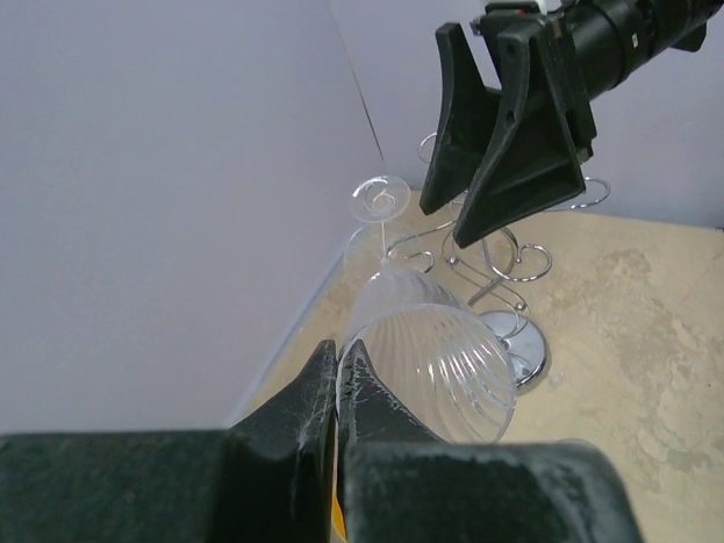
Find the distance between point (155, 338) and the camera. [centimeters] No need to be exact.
65 centimeters
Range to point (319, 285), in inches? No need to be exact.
37 inches
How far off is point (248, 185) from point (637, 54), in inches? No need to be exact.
23 inches
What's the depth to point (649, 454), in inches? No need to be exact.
22 inches
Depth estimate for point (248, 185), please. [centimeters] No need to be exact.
74 centimeters
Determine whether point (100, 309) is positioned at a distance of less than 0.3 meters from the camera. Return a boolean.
false
